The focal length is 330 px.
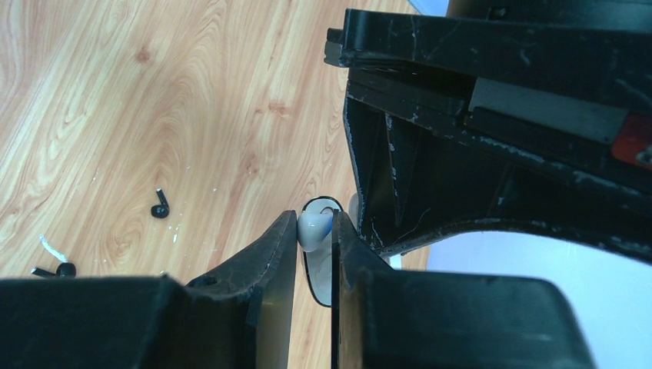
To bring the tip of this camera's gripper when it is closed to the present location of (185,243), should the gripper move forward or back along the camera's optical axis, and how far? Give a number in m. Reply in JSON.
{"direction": "forward", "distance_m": 0.227}

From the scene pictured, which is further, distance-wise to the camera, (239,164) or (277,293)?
(239,164)

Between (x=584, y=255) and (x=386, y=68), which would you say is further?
(x=584, y=255)

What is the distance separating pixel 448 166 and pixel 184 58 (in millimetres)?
362

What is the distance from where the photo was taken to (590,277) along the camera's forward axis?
47.6cm

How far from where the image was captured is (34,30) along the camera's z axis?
29.2 cm

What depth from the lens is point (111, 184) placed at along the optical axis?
0.330 meters

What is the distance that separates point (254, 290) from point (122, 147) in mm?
336

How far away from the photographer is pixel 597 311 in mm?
457

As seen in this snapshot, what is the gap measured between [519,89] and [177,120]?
0.368m

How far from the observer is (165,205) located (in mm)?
357

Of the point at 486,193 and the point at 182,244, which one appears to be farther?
the point at 182,244

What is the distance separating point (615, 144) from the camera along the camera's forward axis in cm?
5.4

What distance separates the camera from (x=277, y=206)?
45.0 centimetres

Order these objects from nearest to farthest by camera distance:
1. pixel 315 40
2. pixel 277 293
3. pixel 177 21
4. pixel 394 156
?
1. pixel 277 293
2. pixel 394 156
3. pixel 177 21
4. pixel 315 40

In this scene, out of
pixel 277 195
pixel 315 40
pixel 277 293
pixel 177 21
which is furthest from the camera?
pixel 315 40

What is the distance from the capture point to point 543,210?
72 mm

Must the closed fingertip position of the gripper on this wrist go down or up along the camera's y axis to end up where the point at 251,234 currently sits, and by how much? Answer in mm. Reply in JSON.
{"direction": "down", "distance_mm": 50}

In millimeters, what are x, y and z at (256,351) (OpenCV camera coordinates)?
(-13, 33, 64)

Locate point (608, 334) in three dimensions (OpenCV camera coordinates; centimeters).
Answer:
(38.6, 20.6, 44.2)

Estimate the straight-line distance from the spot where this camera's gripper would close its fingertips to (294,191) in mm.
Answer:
321

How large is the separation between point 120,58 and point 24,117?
3.95 inches

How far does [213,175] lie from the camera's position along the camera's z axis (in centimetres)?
39.5

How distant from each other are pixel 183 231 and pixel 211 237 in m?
0.033

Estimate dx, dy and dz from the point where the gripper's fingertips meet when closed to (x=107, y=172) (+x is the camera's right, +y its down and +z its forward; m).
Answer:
(-0.209, -0.028, 0.178)

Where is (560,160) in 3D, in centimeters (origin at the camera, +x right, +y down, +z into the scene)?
(4.5, -0.4, 6.2)

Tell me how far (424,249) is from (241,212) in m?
0.406
